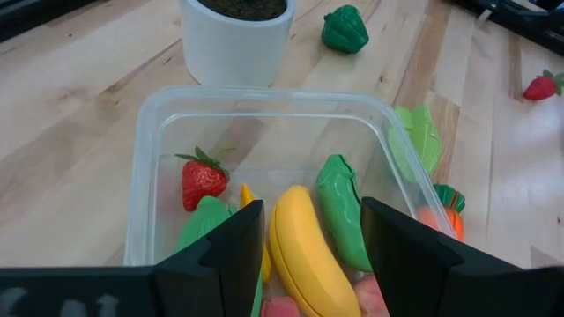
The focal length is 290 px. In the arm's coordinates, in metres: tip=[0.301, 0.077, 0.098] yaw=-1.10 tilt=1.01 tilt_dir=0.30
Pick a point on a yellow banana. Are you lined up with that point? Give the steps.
Yellow banana: pixel (312, 276)
Where the gripper would land if lowered straight down: (260, 278)
Offset right in the image ≈ 0.023 m
Offset up in the image ≈ -0.005 m
Image right, in the arm's axes = (cos(yaw), sin(yaw)) = (cos(-1.10), sin(-1.10)) = (0.454, -0.891)
Image up, in the arm's axes = (-sin(yaw), cos(yaw)) = (0.891, 0.454)
Move = offset right · image right + offset up · image up = 0.023 · (0.454, -0.891) + (-0.005) · (0.891, 0.454) = (0.006, -0.023) m
New position = tip + move = (0.301, 0.077) + (0.006, -0.023) = (0.307, 0.054) m
Distance to move = √(0.006² + (-0.023)²) = 0.024 m
Lined up (within 0.02 m)? 0.024 ≥ 0.02, so no
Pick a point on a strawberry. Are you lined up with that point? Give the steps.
Strawberry: pixel (204, 174)
Where the gripper would land if lowered straight down: (260, 278)
Offset right in the image ≈ -0.046 m
Offset up in the image ≈ 0.053 m
Image right, in the arm's axes = (cos(yaw), sin(yaw)) = (cos(-1.10), sin(-1.10)) = (0.454, -0.891)
Image up, in the arm's axes = (-sin(yaw), cos(yaw)) = (0.891, 0.454)
Move = offset right · image right + offset up · image up = -0.046 · (0.454, -0.891) + 0.053 · (0.891, 0.454) = (0.026, 0.065) m
New position = tip + move = (0.301, 0.077) + (0.026, 0.065) = (0.327, 0.142) m
Distance to move = √(0.026² + 0.065²) = 0.070 m
Lined up (within 0.02 m)? 0.070 ≥ 0.02, so no
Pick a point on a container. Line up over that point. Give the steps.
Container: pixel (233, 47)
Where the gripper would land if lowered straight down: (260, 278)
Offset right in the image ≈ -0.042 m
Offset up in the image ≈ 0.156 m
Image right, in the arm's axes = (cos(yaw), sin(yaw)) = (cos(-1.10), sin(-1.10)) = (0.454, -0.891)
Image up, in the arm's axes = (-sin(yaw), cos(yaw)) = (0.891, 0.454)
Move = offset right · image right + offset up · image up = -0.042 · (0.454, -0.891) + 0.156 · (0.891, 0.454) = (0.120, 0.108) m
New position = tip + move = (0.301, 0.077) + (0.120, 0.108) = (0.421, 0.185) m
Distance to move = √(0.120² + 0.108²) = 0.161 m
Lined up before moving (within 0.02 m)? 0.161 ≥ 0.02, so no
